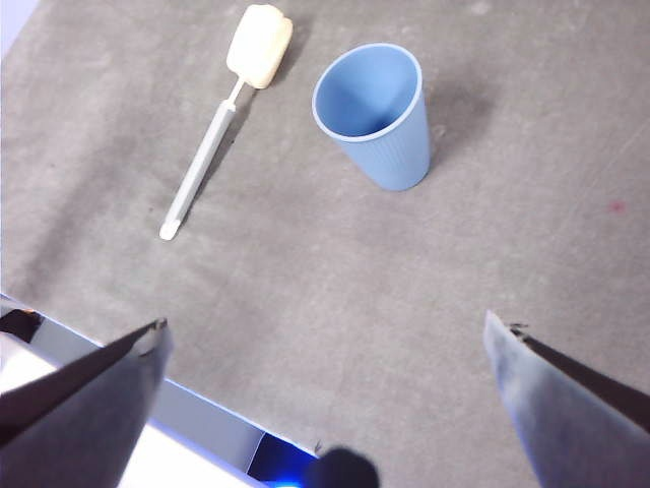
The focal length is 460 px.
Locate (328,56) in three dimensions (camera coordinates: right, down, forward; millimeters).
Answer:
(-5, -202, 500)

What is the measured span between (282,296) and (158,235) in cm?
17.4

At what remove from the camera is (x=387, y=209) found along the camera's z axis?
41.1 cm

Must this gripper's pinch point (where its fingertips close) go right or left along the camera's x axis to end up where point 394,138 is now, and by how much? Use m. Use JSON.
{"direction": "right", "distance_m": 0.043}

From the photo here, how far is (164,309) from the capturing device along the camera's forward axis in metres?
0.462

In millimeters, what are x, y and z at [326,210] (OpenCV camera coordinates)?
(-6, -30, 434)

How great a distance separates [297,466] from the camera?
33.9 cm

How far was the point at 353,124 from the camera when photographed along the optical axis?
1.306 feet

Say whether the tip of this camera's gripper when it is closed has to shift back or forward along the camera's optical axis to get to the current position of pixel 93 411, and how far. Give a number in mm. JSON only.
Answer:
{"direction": "back", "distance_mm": 51}

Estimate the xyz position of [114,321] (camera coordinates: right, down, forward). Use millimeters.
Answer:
(-228, 82, 479)

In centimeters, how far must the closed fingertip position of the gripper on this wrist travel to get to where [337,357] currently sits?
25.7

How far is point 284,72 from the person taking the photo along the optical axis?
515 mm

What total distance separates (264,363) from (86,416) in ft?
1.086

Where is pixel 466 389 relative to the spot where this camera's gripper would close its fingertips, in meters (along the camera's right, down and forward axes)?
(0.098, 0.082, 0.203)

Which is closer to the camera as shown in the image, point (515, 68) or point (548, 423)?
point (548, 423)

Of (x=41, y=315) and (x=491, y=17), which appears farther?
(x=41, y=315)

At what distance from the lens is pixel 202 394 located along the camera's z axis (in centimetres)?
41.4

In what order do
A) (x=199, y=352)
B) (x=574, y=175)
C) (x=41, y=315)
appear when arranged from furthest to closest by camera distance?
(x=41, y=315), (x=199, y=352), (x=574, y=175)

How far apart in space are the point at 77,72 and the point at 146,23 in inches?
4.93

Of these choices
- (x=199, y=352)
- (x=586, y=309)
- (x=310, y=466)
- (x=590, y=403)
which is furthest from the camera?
(x=199, y=352)

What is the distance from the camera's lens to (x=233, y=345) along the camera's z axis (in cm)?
42.0

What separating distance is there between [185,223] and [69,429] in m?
0.436

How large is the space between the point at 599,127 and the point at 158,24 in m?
0.562

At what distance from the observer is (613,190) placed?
0.346 metres

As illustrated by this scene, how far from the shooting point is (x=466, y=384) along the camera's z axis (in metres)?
0.338

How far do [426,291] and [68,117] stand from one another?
1.817 feet

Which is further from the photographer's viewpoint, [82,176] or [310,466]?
[82,176]
